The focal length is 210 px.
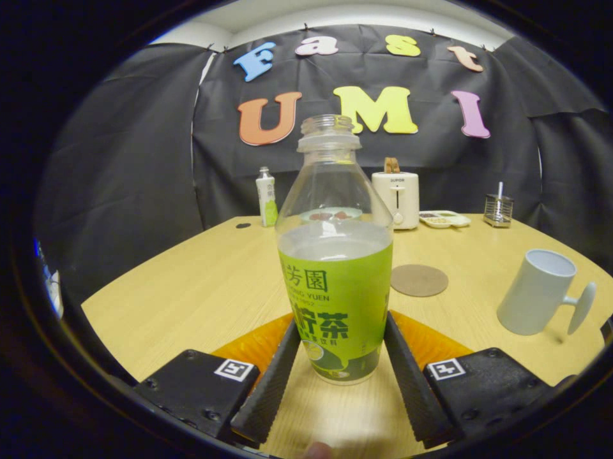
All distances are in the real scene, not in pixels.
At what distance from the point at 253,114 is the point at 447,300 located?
0.999 meters

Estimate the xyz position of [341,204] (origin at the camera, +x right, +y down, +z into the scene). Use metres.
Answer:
(0.015, -0.013, 0.091)

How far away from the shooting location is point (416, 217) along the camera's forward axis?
1.582ft

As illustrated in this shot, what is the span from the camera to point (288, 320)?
0.131 metres

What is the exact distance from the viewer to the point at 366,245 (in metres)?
0.088

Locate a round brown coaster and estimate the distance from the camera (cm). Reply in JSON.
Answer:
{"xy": [419, 280], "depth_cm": 25.9}

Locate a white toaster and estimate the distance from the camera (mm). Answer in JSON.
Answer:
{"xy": [397, 197], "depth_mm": 475}

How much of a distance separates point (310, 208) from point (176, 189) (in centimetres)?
90.3

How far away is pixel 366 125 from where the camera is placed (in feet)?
2.333

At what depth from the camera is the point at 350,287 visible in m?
0.089

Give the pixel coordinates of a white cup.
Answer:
[536,292]

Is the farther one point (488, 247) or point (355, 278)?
point (488, 247)

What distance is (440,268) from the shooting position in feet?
0.927

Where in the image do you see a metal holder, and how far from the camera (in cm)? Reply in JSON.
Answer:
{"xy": [497, 210], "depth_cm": 41.0}

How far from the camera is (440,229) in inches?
18.82

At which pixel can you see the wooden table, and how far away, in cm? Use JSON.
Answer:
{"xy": [198, 299], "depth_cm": 26.8}

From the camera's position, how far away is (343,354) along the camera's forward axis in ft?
0.330

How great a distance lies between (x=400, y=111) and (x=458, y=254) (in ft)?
2.388

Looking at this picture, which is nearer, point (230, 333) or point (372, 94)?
point (230, 333)

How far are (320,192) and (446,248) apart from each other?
0.383 m

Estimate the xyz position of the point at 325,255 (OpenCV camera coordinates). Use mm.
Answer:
(8, 13, 87)

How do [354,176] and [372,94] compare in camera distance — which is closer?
[354,176]

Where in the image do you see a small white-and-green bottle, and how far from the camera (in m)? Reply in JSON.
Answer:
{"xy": [267, 196], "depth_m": 0.620}
